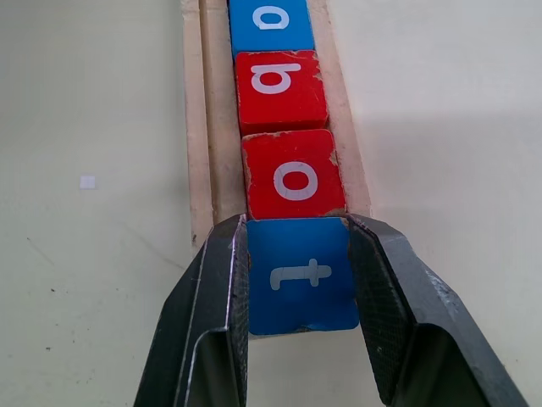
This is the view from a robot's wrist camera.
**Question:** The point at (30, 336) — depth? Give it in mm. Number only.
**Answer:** 99

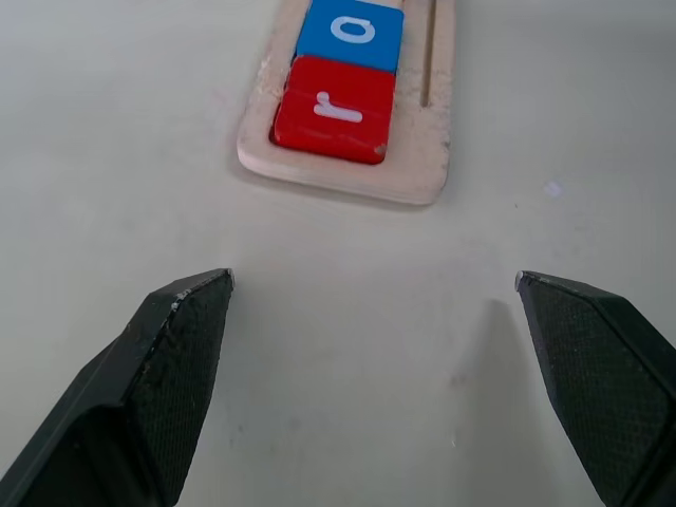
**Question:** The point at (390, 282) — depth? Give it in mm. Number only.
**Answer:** 109

